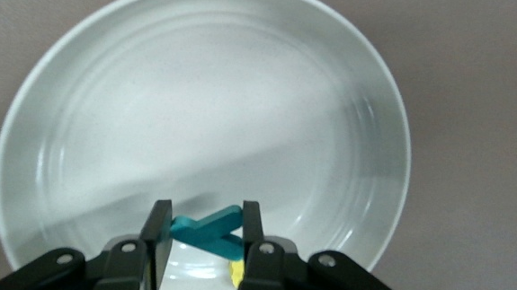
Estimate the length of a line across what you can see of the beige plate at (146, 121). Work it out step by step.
True size ≈ 18.1 cm
Opposite edges: (5, 121), (406, 122)
Size in the image = sqrt((406 - 5)^2 + (122 - 121)^2) = 401 px
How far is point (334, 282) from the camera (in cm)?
9.9
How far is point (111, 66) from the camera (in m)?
0.157
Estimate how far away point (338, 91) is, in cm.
17.9
